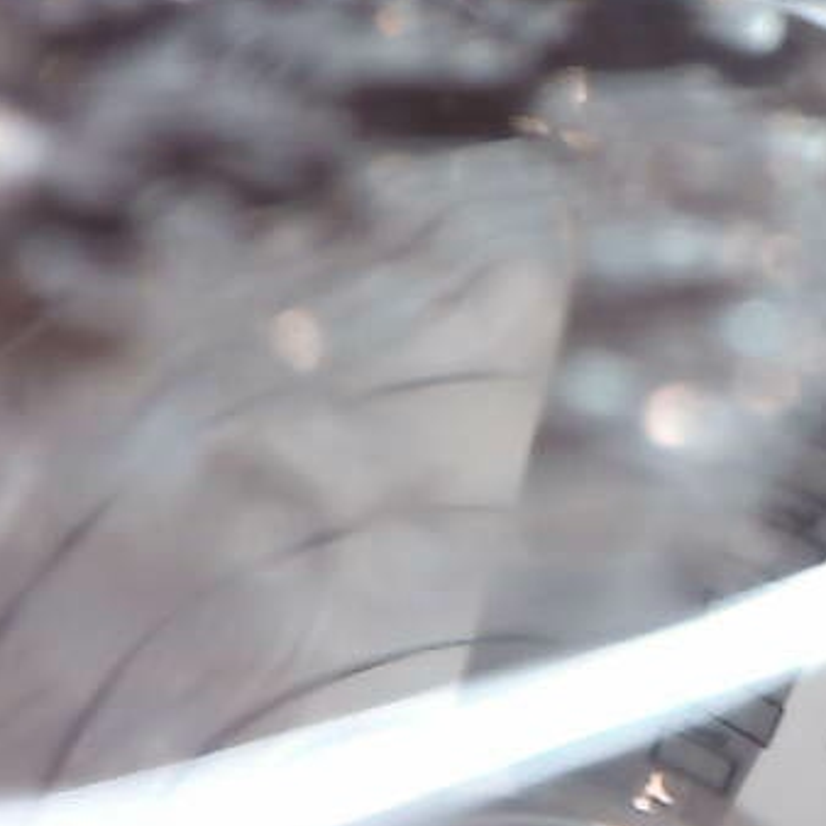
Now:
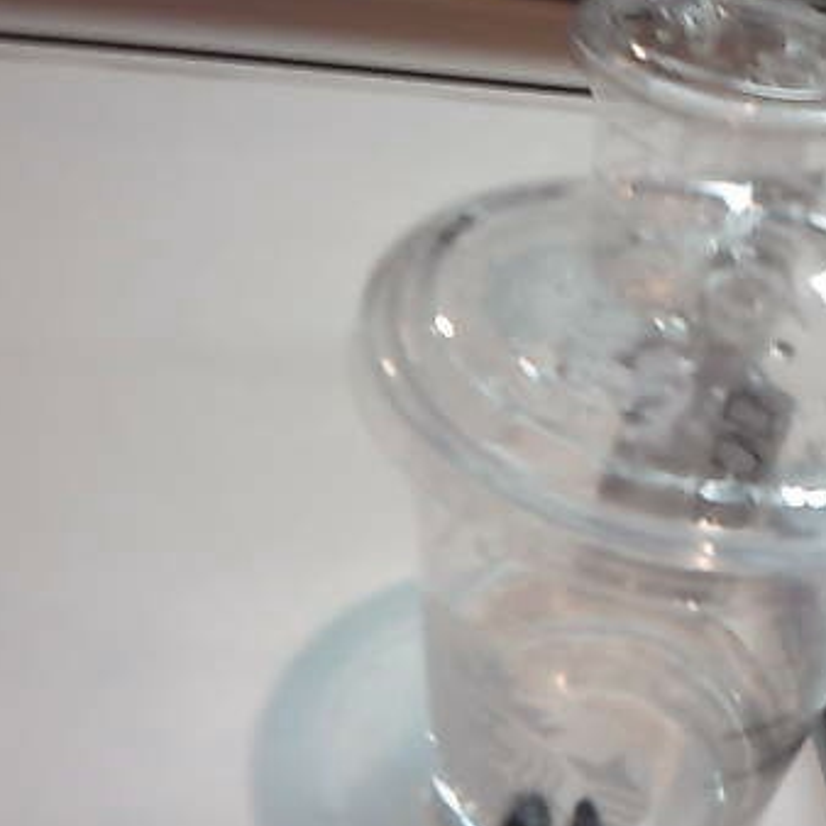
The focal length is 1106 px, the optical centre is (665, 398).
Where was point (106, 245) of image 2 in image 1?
out of view
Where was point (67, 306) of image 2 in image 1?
out of view
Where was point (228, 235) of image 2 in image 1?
out of view
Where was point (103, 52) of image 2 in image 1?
out of view
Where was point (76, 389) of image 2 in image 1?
out of view
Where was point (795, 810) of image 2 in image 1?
out of view
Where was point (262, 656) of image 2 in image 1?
out of view
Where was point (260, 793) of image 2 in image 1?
out of view
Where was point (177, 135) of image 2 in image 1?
out of view
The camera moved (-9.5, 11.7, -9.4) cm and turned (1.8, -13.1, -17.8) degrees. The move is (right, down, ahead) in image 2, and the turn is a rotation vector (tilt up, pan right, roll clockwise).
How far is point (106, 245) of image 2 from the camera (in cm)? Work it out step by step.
Match in image 1: out of view, so can't triangulate
Depth ≈ 37.4 cm
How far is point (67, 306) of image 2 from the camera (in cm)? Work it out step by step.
Match in image 1: out of view, so can't triangulate
Depth ≈ 34.4 cm
